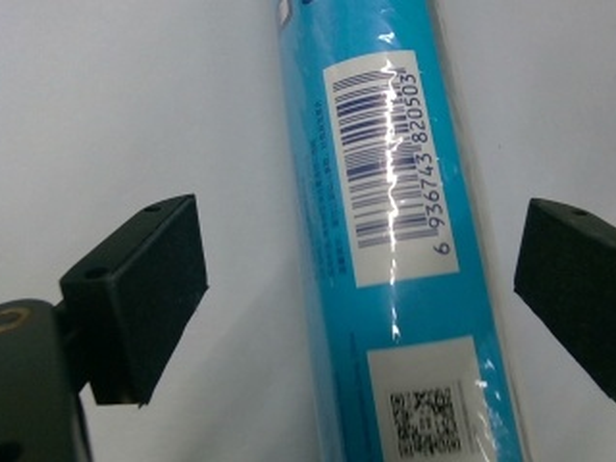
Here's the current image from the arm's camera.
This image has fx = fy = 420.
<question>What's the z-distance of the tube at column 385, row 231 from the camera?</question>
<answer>10 cm</answer>
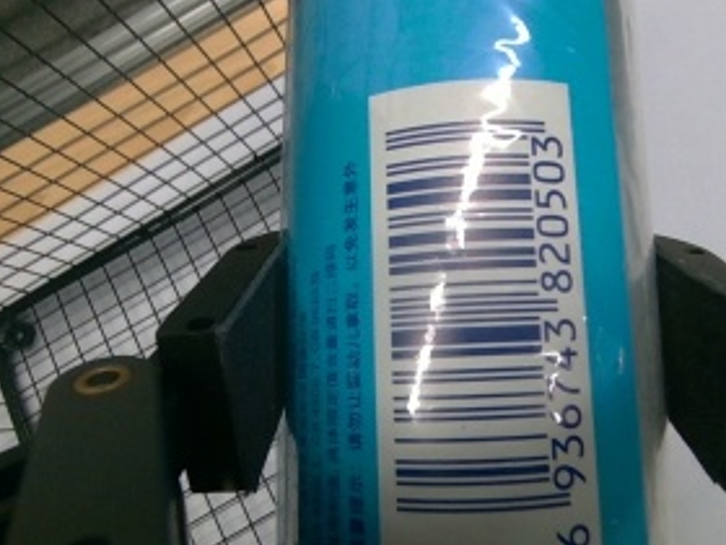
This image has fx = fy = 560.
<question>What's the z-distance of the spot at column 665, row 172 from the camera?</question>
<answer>25 cm</answer>
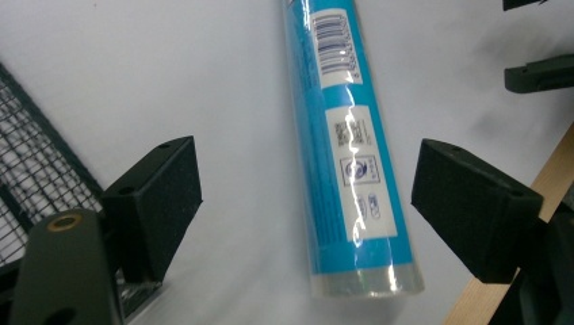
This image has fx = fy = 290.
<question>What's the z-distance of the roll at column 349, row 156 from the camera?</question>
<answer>16 cm</answer>
